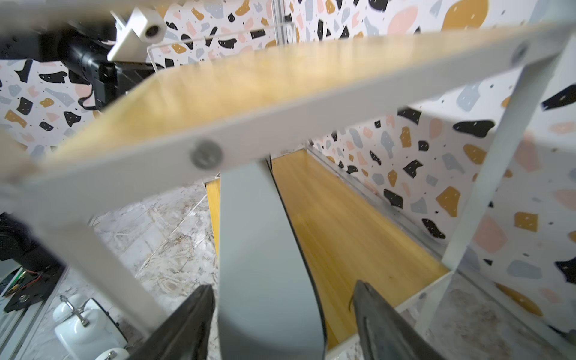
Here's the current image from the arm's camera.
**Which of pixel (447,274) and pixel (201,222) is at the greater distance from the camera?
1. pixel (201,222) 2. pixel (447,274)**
1. pixel (201,222)

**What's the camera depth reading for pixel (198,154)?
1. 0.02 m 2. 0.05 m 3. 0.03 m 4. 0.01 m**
2. 0.05 m

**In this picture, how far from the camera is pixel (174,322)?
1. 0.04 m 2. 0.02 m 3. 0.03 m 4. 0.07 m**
4. 0.07 m

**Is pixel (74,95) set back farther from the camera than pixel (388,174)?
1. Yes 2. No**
1. Yes

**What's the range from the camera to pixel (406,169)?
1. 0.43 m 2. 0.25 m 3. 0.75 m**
1. 0.43 m

